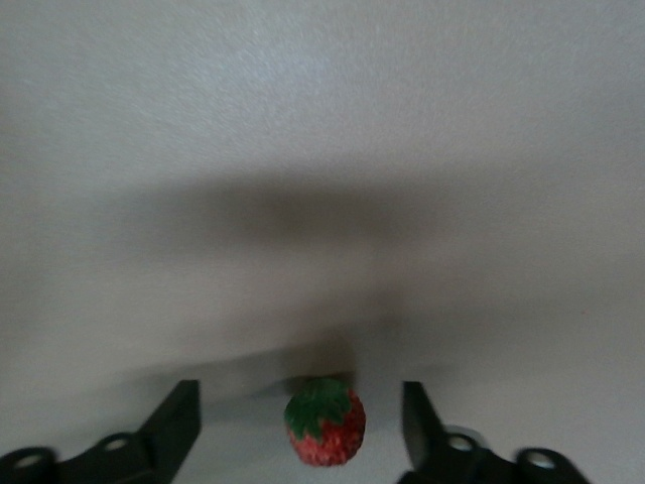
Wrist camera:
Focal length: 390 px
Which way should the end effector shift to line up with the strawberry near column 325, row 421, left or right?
Right

